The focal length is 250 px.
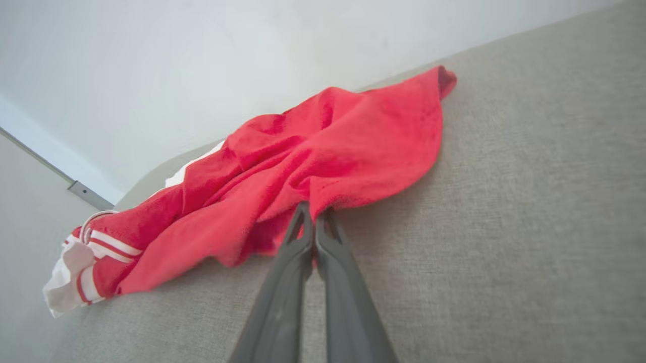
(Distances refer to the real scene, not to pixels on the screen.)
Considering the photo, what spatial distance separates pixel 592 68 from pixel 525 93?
45 millimetres

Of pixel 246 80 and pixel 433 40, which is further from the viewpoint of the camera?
pixel 246 80

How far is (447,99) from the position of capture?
220 mm

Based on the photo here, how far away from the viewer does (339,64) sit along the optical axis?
0.454m

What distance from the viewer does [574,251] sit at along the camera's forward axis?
10.3 cm

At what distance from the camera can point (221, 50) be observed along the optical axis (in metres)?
0.480

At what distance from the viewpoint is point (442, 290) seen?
0.119m

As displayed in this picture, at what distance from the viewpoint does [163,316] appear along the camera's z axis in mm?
209

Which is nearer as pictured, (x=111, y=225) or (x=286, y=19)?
(x=111, y=225)

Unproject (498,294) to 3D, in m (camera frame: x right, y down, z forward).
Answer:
(0.078, 0.043, 0.107)

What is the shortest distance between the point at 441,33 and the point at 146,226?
0.489 meters

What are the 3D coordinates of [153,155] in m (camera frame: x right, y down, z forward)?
(-0.530, -0.135, 0.749)

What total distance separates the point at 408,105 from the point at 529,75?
0.330 ft

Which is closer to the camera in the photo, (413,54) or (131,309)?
(131,309)

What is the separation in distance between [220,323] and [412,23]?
0.478 meters

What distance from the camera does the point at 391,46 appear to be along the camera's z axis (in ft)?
1.362

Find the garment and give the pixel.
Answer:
[323, 156]

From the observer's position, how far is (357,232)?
6.53 inches
